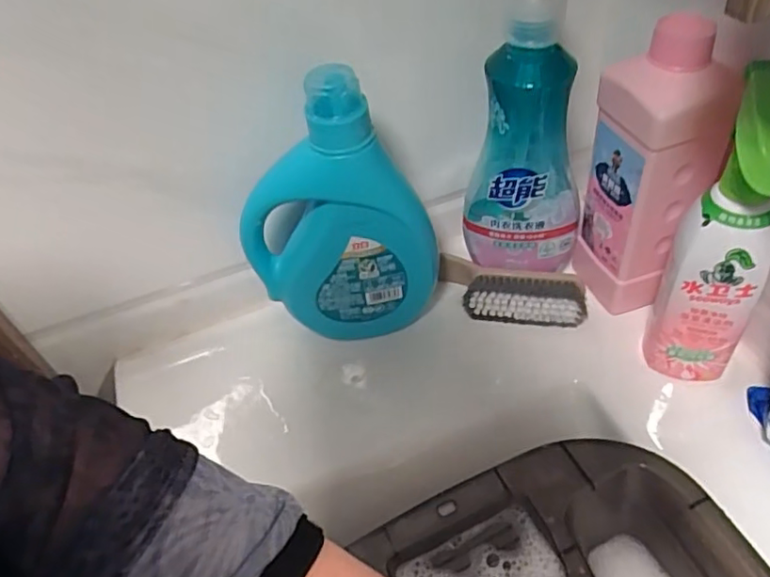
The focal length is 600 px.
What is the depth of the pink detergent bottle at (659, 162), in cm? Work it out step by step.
Edges: (689, 12), (613, 314)
True size ≈ 24.7 cm
Apparent size = √((689 - 613)² + (314 - 12)²) = 311 px
Distance from the camera = focal length × true size / apparent size = 600 × 24.7 / 311 = 47.7 cm
